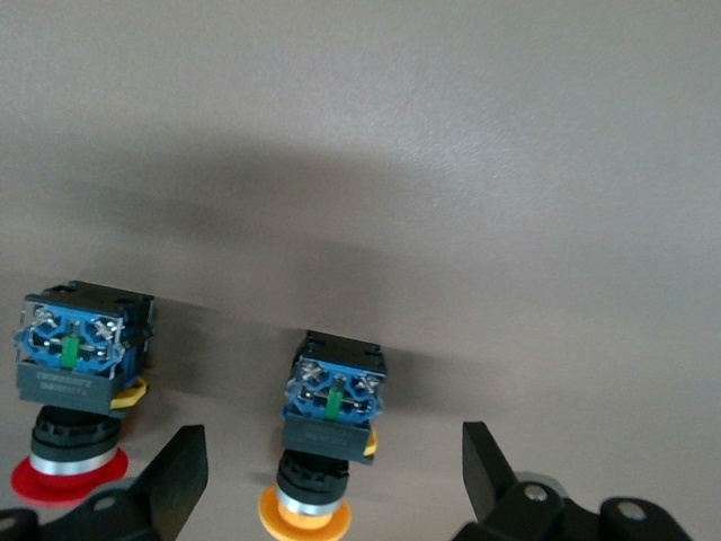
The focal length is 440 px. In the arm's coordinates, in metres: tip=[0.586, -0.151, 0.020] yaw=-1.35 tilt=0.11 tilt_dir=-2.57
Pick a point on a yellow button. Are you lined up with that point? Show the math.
Yellow button: pixel (327, 434)
Going straight down, the gripper lands at: (334, 424)
Error right in the picture ≈ -0.003 m
Error up in the picture ≈ -0.003 m
Picture right, in the arm's axes = (cos(yaw), sin(yaw)) = (cos(-1.35), sin(-1.35)) = (0.219, -0.976)
Picture up, in the arm's axes = (-sin(yaw), cos(yaw)) = (0.976, 0.219)
Move = error right × picture right + error up × picture up = -0.003 × (0.219, -0.976) + (-0.003) × (0.976, 0.219) = (-0.004, 0.002) m
Target = tip + move = (0.586, -0.151) + (-0.004, 0.002) = (0.582, -0.149) m
Length of the move = √((-0.004)² + 0.002²) = 0.004 m
Lined up (within 0.02 m)? 0.004 < 0.02, so yes
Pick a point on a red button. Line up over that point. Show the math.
Red button: pixel (68, 434)
Going straight down, the gripper lands at: (334, 424)
Error right in the picture ≈ -0.100 m
Error up in the picture ≈ 0.000 m
Picture right, in the arm's axes = (cos(yaw), sin(yaw)) = (cos(-1.35), sin(-1.35)) = (0.219, -0.976)
Picture up, in the arm's axes = (-sin(yaw), cos(yaw)) = (0.976, 0.219)
Move = error right × picture right + error up × picture up = -0.100 × (0.219, -0.976) + 0.000 × (0.976, 0.219) = (-0.022, 0.098) m
Target = tip + move = (0.586, -0.151) + (-0.022, 0.098) = (0.564, -0.053) m
Length of the move = √((-0.022)² + 0.098²) = 0.100 m
Lined up already (within 0.02 m)? 0.100 ≥ 0.02, so no
